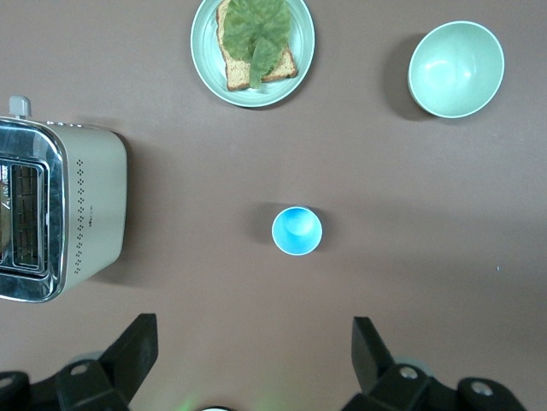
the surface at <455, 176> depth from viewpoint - 56.3 cm
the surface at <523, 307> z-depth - 59.5 cm
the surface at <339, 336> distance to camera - 63.0 cm
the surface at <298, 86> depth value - 55.6 cm
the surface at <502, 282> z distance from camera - 58.9 cm
